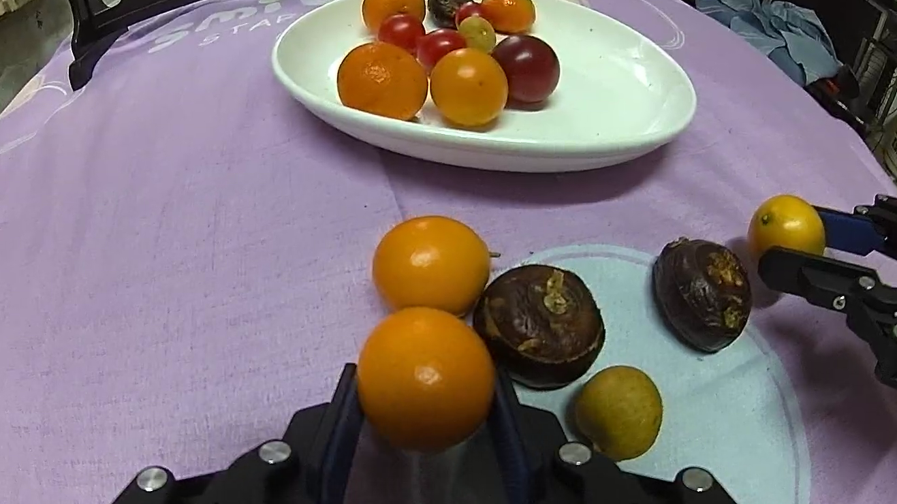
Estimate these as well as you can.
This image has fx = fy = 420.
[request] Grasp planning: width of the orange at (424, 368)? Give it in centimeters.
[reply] 3.3 cm.
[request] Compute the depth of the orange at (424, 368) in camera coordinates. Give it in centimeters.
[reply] 9.2 cm.
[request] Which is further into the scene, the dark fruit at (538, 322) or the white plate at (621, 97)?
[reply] The white plate.
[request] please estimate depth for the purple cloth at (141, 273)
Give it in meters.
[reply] 0.146 m.
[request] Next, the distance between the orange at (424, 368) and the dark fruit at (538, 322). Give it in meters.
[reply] 0.043 m.
